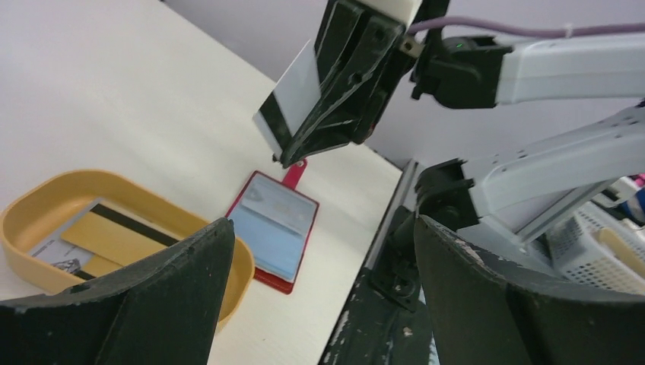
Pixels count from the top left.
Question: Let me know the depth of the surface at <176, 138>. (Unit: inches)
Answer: Approximately 17.2 inches.

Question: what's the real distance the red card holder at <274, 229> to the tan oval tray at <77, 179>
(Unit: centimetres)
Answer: ~20.1 centimetres

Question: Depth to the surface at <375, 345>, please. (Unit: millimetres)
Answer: I'd say 355 millimetres.

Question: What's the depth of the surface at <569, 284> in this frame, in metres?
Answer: Depth: 0.077 metres.

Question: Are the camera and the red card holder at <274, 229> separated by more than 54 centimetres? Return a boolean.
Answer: false

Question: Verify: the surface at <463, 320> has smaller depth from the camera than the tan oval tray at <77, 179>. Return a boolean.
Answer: true

